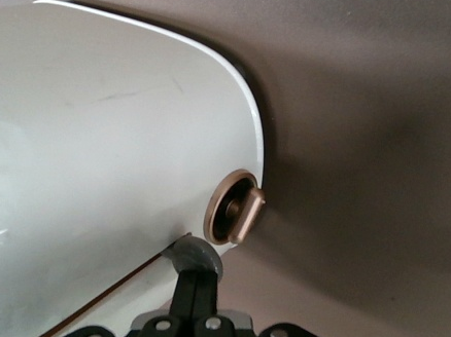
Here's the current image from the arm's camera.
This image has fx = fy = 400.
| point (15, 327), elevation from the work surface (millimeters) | 148 |
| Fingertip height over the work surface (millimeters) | 89 |
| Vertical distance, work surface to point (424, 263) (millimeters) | 0 |
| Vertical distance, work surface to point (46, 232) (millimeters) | 132 |
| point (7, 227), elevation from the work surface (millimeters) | 140 |
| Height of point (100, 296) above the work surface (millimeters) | 120 |
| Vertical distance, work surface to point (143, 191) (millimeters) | 94 |
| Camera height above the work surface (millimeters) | 173 |
